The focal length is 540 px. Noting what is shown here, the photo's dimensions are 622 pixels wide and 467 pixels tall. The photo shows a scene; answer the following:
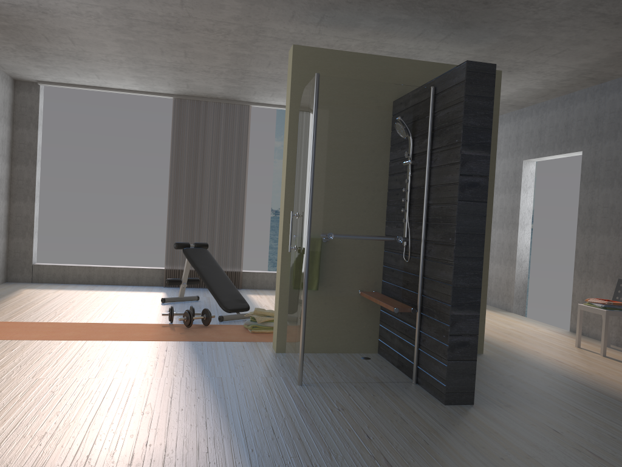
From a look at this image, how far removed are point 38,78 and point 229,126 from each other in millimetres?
2585

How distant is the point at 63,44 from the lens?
18.3 ft

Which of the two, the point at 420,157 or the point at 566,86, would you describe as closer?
the point at 420,157

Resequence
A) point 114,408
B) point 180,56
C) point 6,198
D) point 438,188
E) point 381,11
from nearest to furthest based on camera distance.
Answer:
point 114,408
point 438,188
point 381,11
point 180,56
point 6,198

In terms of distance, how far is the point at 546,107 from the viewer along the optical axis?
22.2ft

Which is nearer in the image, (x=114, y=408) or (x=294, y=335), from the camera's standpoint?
(x=114, y=408)

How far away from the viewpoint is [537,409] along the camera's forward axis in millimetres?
3398

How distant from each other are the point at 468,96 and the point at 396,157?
2.03 feet

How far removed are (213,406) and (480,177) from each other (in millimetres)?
2124

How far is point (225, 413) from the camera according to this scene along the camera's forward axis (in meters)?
3.02

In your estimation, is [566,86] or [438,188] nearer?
[438,188]

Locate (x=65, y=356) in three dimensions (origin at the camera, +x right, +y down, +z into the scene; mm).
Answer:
(-1807, 907, 3972)

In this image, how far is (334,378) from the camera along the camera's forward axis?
365 centimetres

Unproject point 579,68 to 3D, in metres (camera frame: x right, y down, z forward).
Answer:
(2.68, -1.65, 5.38)

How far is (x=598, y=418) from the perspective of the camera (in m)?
3.29

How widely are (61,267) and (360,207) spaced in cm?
553

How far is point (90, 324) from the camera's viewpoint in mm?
5087

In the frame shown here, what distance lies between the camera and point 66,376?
3523 mm

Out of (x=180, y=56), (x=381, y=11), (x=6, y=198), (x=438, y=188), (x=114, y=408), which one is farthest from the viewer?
(x=6, y=198)

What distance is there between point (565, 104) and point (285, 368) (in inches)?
188

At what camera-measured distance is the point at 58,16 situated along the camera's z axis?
4.75 meters

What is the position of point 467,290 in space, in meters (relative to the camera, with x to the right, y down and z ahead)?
(0.98, 0.36, 3.38)

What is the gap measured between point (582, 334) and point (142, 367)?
4.72 m
